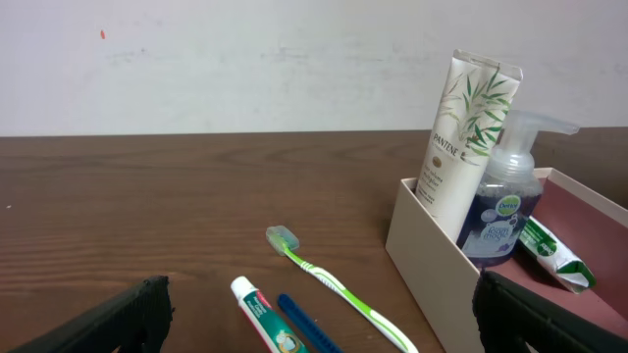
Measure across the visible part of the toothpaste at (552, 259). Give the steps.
Actual size ≈ 2.7 cm
Endpoints: (545, 268), (566, 246)
Size in the image = √((566 − 545)² + (268 − 246)²) = 30 px
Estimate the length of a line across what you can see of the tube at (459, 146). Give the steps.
Actual size ≈ 5.2 cm
Endpoints: (429, 137), (489, 155)
Size in the image = √((489 − 429)² + (155 − 137)²) = 63 px
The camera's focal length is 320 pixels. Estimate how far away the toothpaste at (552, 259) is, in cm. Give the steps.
Distance from the camera = focal length × actual size ÷ size in the image = 320 × 2.7 ÷ 30 = 28.8 cm
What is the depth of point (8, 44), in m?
0.475
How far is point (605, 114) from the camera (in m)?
0.742
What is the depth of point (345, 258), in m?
0.343
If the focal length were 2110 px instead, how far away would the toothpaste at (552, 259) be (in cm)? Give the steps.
Distance from the camera = focal length × actual size ÷ size in the image = 2110 × 2.7 ÷ 30 = 189.9 cm
